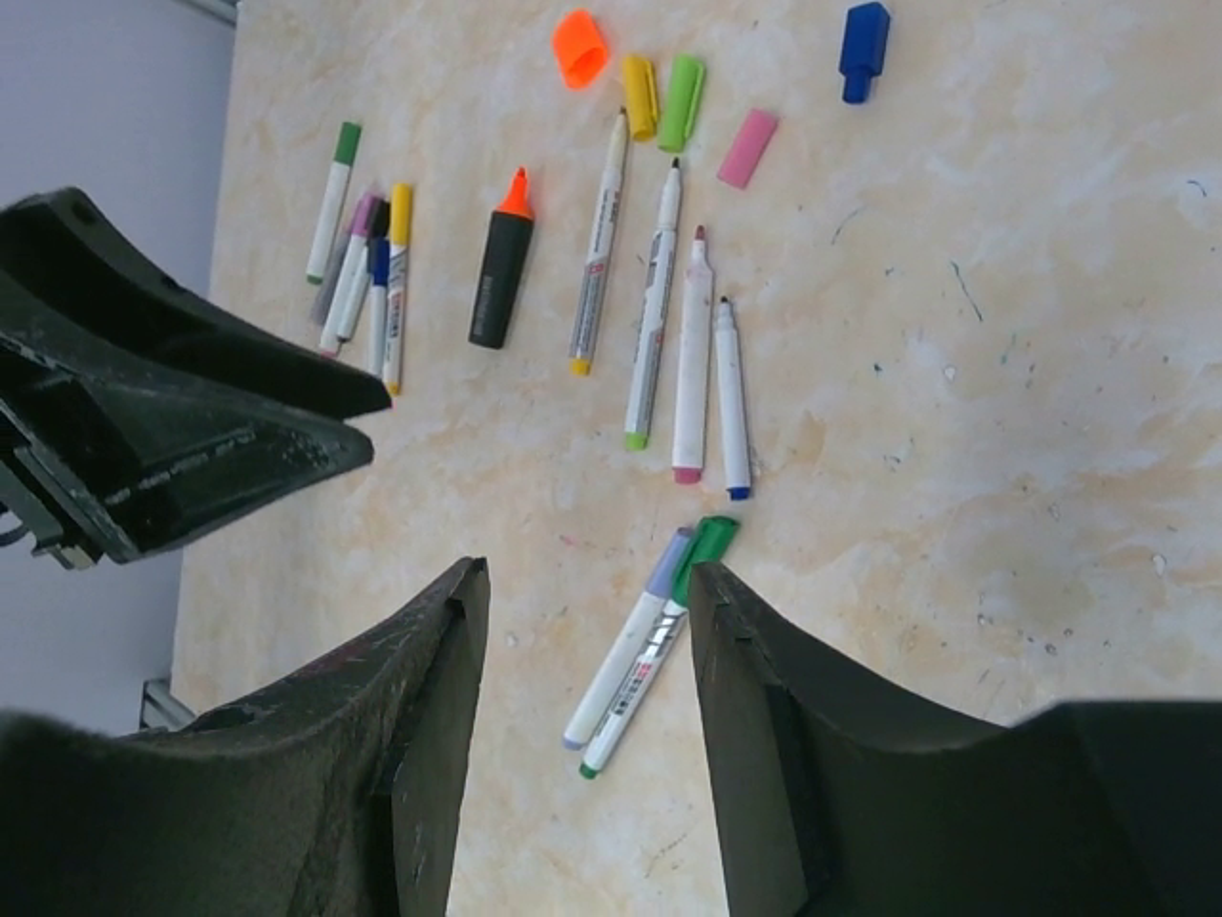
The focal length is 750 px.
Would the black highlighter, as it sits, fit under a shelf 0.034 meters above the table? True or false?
true

